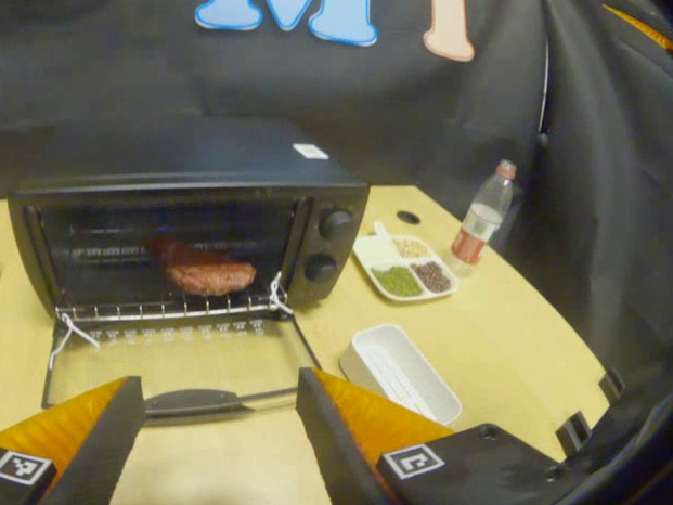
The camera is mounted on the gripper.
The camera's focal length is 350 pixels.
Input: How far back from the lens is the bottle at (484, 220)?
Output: 530 mm
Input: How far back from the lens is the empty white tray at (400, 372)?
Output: 389 mm
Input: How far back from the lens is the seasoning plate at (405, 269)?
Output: 561 mm
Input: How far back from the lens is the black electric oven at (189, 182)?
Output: 276 mm
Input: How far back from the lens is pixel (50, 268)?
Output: 254 mm
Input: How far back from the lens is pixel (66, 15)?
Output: 291 mm
